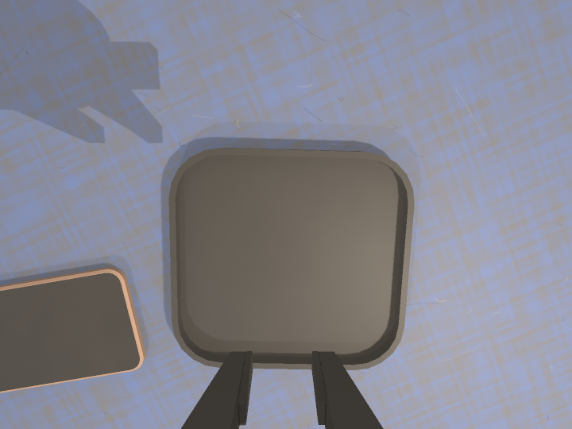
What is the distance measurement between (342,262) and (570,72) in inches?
7.50

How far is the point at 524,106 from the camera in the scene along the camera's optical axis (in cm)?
27.7

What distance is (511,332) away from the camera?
1.003ft

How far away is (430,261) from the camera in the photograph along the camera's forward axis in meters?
0.295

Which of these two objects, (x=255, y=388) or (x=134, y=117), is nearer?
(x=134, y=117)

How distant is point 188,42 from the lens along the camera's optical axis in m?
0.267

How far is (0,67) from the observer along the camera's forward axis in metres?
0.269

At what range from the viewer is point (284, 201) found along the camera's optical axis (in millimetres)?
283

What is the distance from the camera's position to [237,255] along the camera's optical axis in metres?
0.290

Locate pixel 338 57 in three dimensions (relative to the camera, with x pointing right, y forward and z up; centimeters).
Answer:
(3.3, 27.0, 9.9)

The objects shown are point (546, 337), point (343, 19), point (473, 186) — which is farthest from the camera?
point (546, 337)

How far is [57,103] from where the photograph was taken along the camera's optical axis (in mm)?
273

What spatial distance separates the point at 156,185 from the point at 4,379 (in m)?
0.174

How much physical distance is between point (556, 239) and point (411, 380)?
5.54 inches

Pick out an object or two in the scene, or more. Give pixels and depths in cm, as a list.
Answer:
- phone (67, 329): 29.2 cm
- tray (289, 256): 29.0 cm

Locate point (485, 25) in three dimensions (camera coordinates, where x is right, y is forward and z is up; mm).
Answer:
(125, 268, 118)

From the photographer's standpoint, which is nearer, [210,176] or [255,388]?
[210,176]

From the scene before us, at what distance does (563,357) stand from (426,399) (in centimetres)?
10.3
